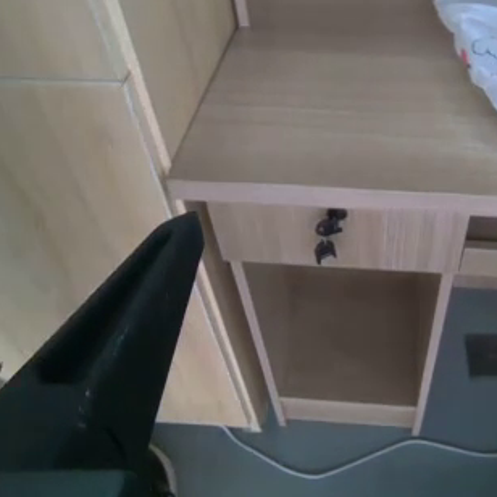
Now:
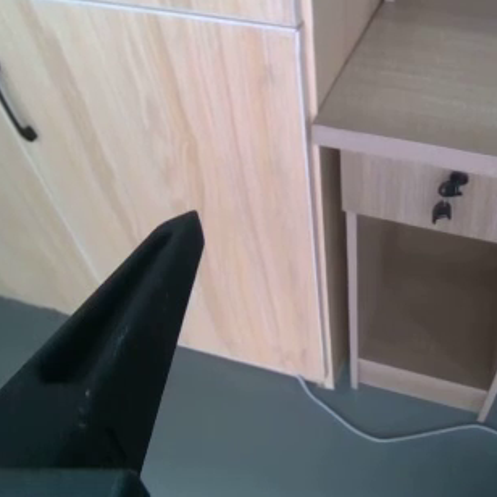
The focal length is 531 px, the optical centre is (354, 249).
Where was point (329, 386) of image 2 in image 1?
[256, 429]
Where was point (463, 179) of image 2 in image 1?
[342, 215]
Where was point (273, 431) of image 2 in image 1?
[202, 490]
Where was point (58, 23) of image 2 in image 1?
out of view
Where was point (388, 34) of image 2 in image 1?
[245, 64]
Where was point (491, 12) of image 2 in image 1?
[352, 26]
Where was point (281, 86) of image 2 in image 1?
[121, 144]
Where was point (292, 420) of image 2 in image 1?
[221, 473]
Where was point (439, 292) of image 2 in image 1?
[355, 311]
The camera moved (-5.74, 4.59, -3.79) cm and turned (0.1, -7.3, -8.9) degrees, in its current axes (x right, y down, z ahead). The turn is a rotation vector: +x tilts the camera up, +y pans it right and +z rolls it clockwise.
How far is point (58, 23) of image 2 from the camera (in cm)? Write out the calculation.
Match in image 1: out of view, so can't triangulate
Depth by eye ≈ 55.0 cm
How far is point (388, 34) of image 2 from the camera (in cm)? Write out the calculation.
Match in image 1: (245, 64)
Lens distortion: small
With the camera's turn undone = (245, 64) rotated by (-0.1, 7.3, 8.9) degrees = (343, 58)
Disparity in x = 343 - 388 = -45 px
Pixels from centre = 343 - 354 = -11 px
Depth = (focal length * move right - pixels from centre * move ahead) / disparity = (531 * (-5.74) - (-11) * (-3.79)) / (-45) = (-3047.94 - 41.69) / (-45) = -3089.63 / (-45) = 68.7 cm
